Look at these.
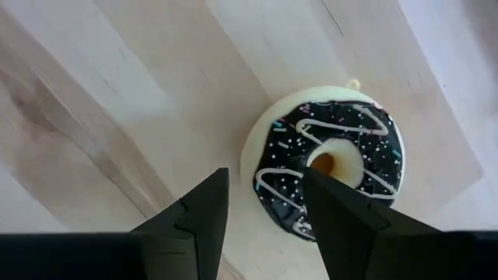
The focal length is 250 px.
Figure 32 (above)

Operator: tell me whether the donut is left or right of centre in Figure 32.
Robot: right
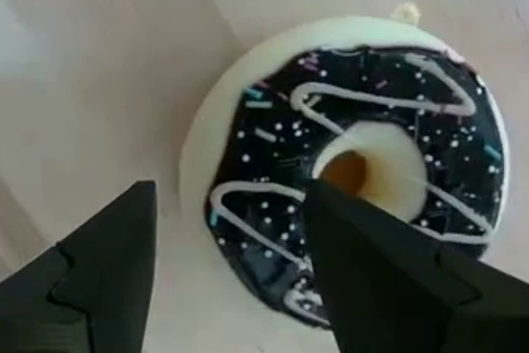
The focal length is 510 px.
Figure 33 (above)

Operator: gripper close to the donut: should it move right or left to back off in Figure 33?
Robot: left
